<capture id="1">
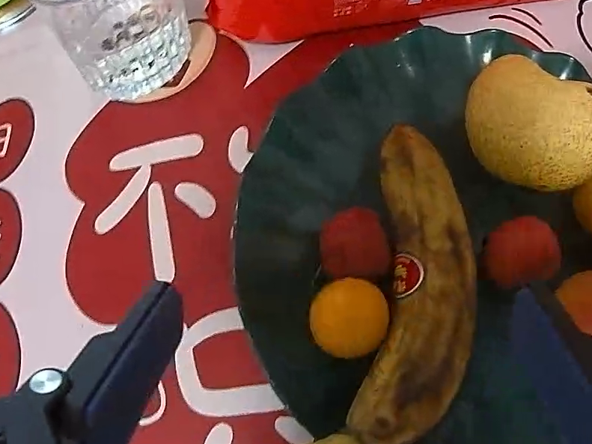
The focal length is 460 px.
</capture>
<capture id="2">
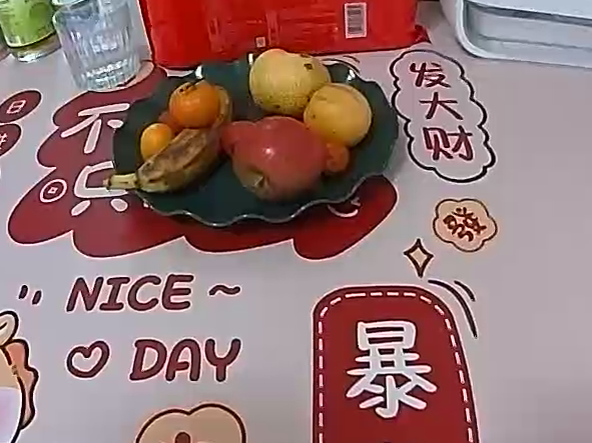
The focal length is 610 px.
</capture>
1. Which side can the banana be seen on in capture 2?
left
